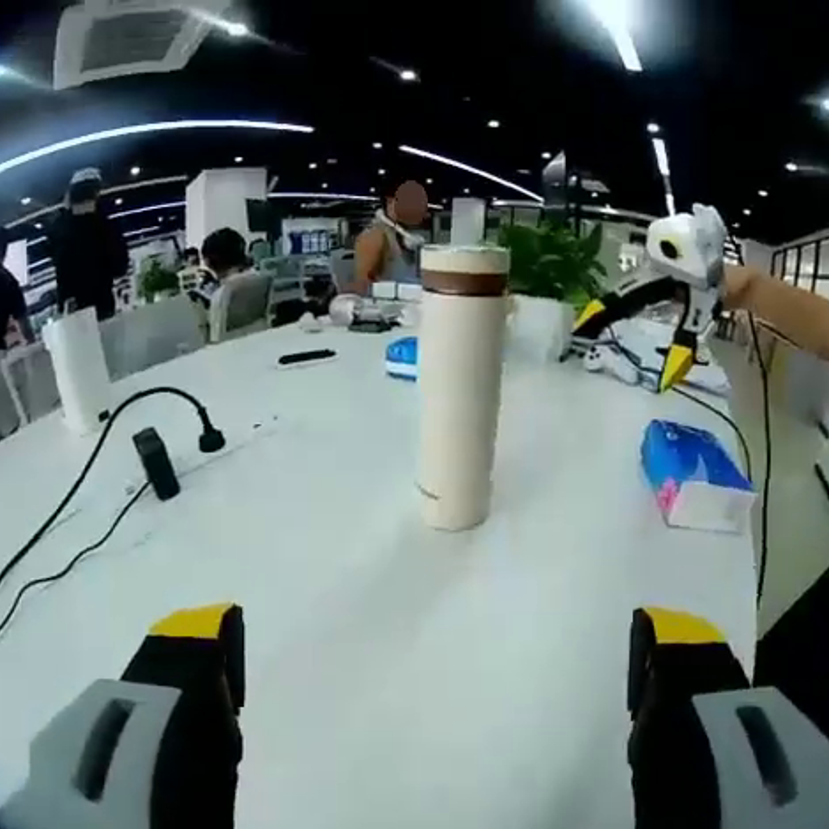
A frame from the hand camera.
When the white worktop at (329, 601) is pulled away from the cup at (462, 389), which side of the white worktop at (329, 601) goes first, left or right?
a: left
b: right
a
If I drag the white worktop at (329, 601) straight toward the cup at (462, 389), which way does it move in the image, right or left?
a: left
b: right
b
